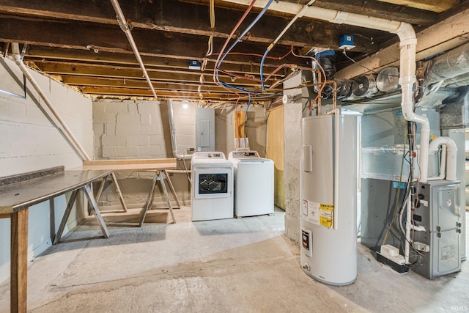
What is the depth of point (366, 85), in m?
2.053
